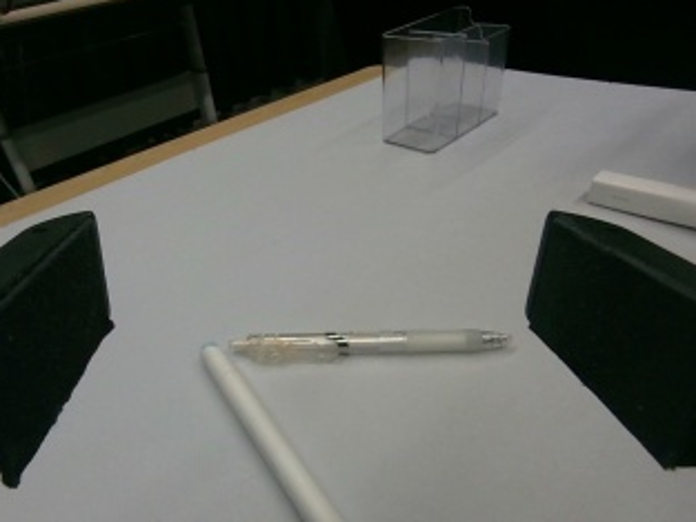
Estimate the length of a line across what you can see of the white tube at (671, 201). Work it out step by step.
Actual size ≈ 2.3 cm
Opposite edges: (667, 220), (675, 185)
Size in pixels = √((675 − 667)² + (220 − 185)²) = 36 px
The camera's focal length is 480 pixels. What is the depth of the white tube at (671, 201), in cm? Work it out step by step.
Depth = focal length × actual size / size in pixels = 480 × 2.3 / 36 = 30.7 cm
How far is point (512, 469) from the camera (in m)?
0.202
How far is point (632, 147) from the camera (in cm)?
41.5
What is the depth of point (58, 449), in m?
0.236
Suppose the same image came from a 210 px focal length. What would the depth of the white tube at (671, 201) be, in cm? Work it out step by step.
Depth = focal length × actual size / size in pixels = 210 × 2.3 / 36 = 13.4 cm
